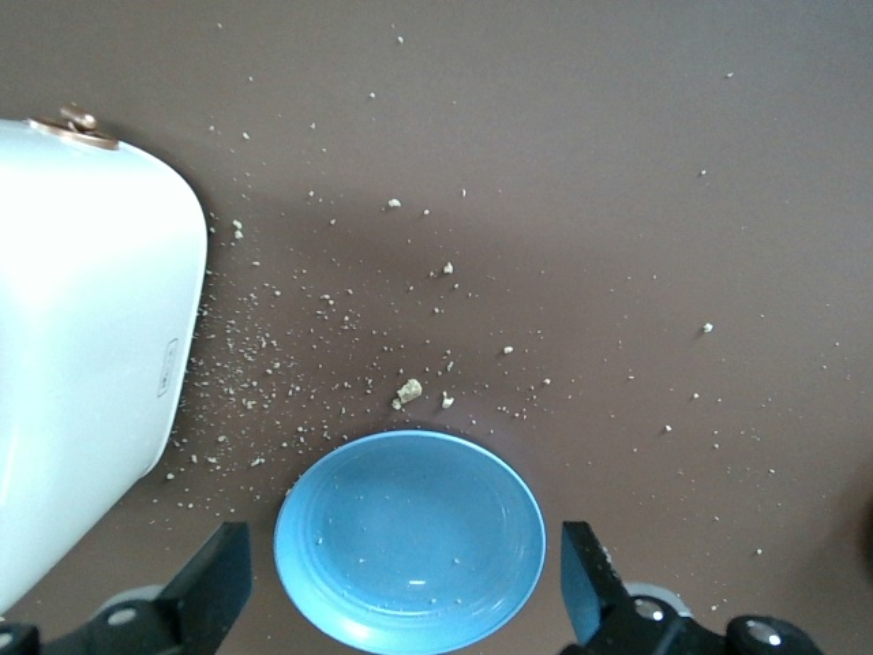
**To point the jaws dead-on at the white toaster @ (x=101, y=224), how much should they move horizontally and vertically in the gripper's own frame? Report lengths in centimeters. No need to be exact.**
Left: 13 centimeters, up: 10 centimeters.

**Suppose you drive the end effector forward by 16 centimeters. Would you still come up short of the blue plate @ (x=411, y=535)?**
Yes.

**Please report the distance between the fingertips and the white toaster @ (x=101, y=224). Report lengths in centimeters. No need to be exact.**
18 centimeters.

